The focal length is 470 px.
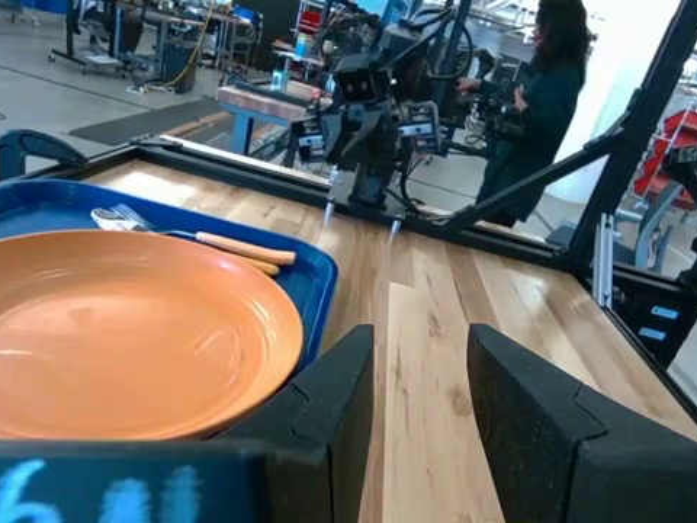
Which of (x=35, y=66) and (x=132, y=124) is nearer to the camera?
(x=132, y=124)

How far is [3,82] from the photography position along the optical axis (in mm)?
3891

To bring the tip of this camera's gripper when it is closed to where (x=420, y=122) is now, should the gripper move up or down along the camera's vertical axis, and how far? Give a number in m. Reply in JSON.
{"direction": "up", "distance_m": 0.182}

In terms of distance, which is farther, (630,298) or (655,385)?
(630,298)

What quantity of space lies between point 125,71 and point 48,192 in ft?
16.595

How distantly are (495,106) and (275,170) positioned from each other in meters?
1.417

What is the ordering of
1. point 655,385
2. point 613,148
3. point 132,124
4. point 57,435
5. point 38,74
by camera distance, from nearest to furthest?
1. point 57,435
2. point 655,385
3. point 613,148
4. point 132,124
5. point 38,74

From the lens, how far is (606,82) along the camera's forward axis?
12.018ft

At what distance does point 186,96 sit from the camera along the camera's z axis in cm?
502.2

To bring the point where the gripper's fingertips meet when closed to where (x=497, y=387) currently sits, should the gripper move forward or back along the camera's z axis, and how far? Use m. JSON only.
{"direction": "back", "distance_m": 0.025}

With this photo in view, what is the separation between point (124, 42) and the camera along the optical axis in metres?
4.735

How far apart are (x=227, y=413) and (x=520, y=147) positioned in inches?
75.59

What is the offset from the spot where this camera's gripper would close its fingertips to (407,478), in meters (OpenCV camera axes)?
(0.020, 0.121, 0.194)

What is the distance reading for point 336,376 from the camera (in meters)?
0.077

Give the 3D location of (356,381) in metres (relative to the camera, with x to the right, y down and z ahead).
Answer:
(0.001, 0.019, 0.076)

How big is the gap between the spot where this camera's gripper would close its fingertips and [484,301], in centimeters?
50.1

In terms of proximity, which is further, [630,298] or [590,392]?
[630,298]

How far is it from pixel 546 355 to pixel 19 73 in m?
5.180

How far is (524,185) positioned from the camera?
0.715m

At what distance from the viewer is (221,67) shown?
15.943 feet

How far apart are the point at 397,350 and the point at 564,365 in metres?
0.192

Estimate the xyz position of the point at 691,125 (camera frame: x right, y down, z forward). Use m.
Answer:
(3.182, -1.260, 4.091)

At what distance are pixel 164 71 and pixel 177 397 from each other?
522.5cm

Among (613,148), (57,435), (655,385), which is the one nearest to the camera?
(57,435)

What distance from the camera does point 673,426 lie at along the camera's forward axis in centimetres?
42.2

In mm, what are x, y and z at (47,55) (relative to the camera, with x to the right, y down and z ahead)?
(-3137, -2150, 5142)

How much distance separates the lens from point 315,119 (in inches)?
23.32
